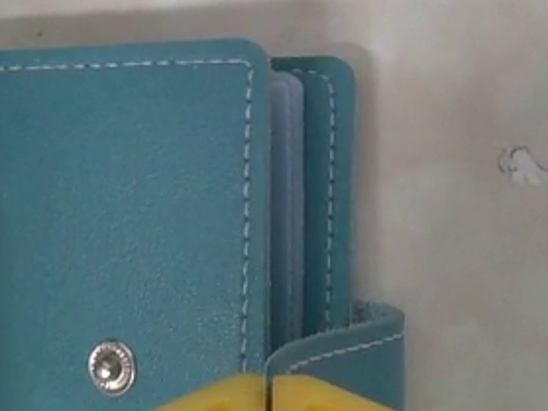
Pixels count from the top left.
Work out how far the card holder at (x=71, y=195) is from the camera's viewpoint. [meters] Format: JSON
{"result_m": 0.125}
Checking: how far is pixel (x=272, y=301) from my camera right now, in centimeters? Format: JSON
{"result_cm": 12.4}
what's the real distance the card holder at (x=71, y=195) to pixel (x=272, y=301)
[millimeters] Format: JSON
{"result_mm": 36}
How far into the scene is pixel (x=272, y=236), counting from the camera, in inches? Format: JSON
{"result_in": 4.9}
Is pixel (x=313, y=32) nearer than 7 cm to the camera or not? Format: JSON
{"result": false}
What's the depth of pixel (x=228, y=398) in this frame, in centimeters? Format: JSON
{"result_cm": 8.6}
